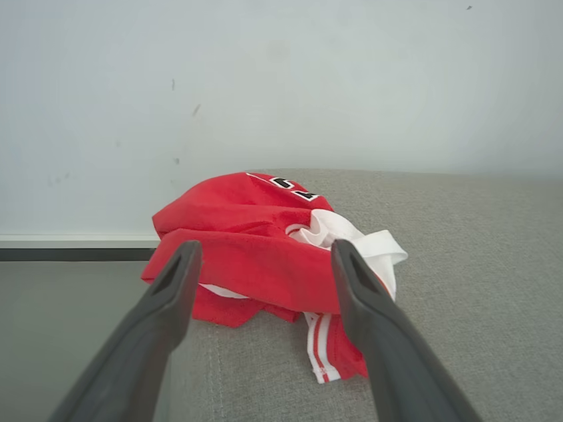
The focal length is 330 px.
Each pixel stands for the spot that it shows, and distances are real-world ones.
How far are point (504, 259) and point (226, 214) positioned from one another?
28.2 centimetres

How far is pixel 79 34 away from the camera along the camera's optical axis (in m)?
0.41

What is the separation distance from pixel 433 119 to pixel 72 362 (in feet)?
2.34

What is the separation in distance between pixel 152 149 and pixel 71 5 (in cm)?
20.6

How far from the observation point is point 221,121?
20.05 inches

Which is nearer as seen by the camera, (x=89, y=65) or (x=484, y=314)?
(x=484, y=314)

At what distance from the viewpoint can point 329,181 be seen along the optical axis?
1.279ft

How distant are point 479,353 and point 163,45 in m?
0.49

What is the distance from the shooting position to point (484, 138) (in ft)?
1.89

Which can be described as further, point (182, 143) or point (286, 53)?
point (182, 143)

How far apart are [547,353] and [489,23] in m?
0.44

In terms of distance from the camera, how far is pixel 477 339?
0.24 meters

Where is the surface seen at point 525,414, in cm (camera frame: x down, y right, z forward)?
(13.8, 16.7, 20.0)

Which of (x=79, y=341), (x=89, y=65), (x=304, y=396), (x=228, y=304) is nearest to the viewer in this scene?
(x=304, y=396)

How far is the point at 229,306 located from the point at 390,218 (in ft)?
0.65

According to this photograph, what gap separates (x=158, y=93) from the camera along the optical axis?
1.548 feet

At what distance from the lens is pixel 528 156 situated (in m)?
0.61

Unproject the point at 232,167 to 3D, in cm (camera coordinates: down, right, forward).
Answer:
(-7.4, -8.4, 56.3)

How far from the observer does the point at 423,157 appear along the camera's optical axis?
1.945 ft

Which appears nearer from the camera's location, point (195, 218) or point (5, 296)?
point (195, 218)

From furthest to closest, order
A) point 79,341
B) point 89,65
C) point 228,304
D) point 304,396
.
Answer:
1. point 79,341
2. point 89,65
3. point 228,304
4. point 304,396

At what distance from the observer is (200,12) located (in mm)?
414

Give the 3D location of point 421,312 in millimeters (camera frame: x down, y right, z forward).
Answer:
(82, 114, 255)
